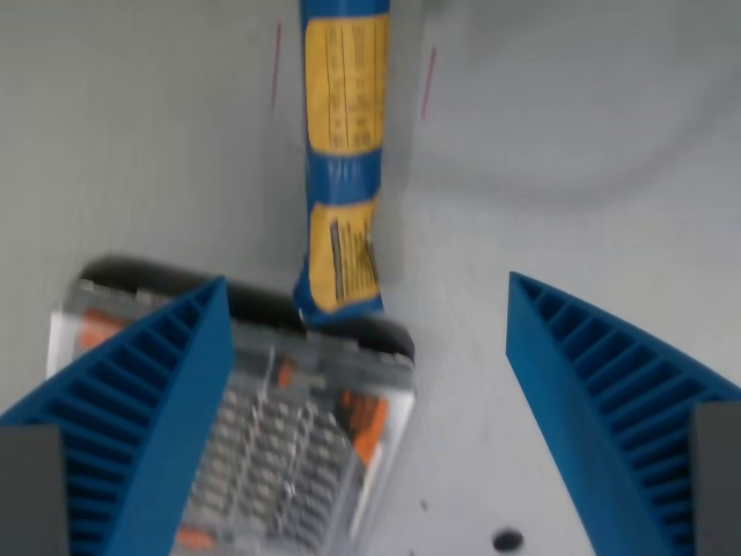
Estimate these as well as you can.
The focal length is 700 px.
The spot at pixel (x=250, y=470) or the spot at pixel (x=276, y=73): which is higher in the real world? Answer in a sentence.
Of the spot at pixel (x=250, y=470) and the spot at pixel (x=276, y=73), the spot at pixel (x=250, y=470) is higher.
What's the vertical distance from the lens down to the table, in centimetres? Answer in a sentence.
The camera is 30.9 centimetres above the table.
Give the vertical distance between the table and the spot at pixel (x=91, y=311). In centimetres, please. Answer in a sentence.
The spot at pixel (x=91, y=311) is 2.0 centimetres above the table.
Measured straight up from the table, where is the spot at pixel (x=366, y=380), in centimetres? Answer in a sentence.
Relative to the table, the height of the spot at pixel (x=366, y=380) is 2.1 centimetres.
